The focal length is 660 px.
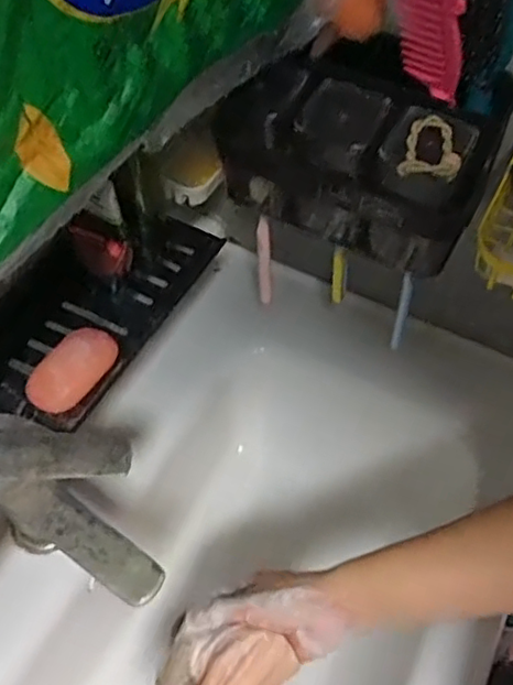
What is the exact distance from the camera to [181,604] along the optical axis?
2.529 ft

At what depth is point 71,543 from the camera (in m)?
0.509

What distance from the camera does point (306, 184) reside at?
53.9 cm

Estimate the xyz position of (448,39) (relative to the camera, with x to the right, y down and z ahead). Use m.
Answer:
(0.134, -0.208, 0.453)

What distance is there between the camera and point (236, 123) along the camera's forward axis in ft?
1.763

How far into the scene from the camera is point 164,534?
31.12 inches

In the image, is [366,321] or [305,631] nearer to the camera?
[305,631]

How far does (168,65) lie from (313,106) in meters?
0.173

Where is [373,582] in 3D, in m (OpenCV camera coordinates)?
(0.085, 0.174, 0.459)

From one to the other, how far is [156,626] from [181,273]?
1.333 feet

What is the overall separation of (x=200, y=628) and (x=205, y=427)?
32.4 centimetres

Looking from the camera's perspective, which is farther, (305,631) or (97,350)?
(97,350)

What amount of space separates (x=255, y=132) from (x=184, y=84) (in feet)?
0.477

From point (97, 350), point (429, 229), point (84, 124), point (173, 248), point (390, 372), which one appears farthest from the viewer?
point (390, 372)

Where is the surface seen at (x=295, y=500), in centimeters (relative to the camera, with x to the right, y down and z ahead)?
(5.1, 20.1, 81.4)

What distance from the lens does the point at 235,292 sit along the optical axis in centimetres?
78.7

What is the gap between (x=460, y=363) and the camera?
756mm

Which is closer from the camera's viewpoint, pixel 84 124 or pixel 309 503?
pixel 84 124

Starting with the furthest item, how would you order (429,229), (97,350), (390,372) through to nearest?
(390,372), (97,350), (429,229)

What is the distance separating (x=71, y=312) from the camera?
0.615 meters

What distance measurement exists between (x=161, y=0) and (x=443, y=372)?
535mm

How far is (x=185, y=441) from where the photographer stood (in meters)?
0.791

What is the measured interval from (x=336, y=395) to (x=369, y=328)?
9.0cm
